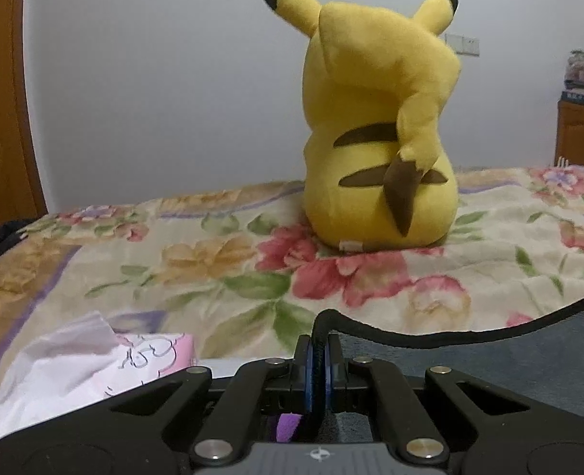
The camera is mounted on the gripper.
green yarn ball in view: No
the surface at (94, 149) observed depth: 1393 millimeters
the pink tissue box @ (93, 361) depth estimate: 189 millimeters
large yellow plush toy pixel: (381, 140)
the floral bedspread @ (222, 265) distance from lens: 494 millimeters
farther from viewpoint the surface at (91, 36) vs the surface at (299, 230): The surface at (91, 36)
